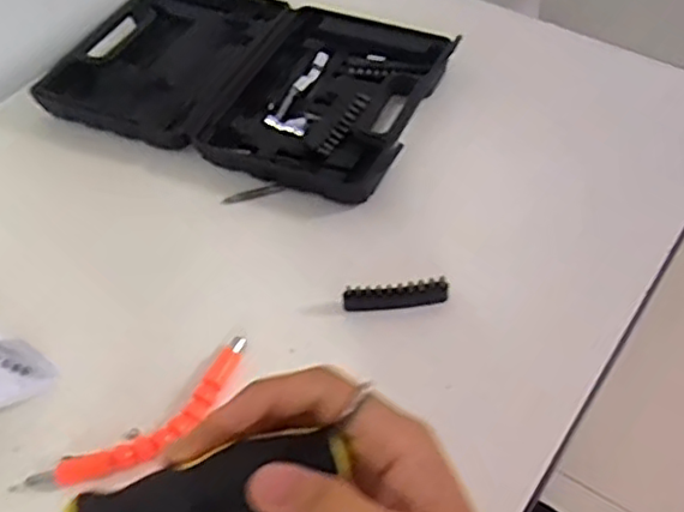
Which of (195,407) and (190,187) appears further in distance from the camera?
(190,187)

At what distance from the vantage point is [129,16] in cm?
74.1

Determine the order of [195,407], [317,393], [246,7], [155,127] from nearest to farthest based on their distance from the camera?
[317,393]
[195,407]
[155,127]
[246,7]

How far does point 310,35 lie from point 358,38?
0.165 ft

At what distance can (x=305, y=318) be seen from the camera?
53.4 cm

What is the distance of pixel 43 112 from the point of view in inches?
26.86

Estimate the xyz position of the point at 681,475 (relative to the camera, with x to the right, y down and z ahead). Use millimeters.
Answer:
(811, 525, 1720)

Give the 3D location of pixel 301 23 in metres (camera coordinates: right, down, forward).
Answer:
(-0.039, -0.227, 0.708)

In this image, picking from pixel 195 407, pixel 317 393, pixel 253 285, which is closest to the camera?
pixel 317 393

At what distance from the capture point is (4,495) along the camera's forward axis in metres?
0.477

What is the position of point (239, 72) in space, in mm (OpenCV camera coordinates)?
(-93, -168, 671)

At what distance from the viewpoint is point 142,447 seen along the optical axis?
473 mm

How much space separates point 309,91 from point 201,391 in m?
0.295

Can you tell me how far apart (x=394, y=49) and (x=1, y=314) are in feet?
1.292

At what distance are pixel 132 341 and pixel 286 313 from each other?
111 mm

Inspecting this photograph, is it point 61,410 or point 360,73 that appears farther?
point 360,73

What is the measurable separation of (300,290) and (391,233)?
0.083 metres

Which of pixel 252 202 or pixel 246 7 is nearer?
pixel 252 202

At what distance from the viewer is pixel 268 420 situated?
29.6 centimetres

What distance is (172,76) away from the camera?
2.291 ft

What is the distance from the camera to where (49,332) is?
0.549 metres

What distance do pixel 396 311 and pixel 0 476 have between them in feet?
0.915

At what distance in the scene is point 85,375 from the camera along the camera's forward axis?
52.5 cm
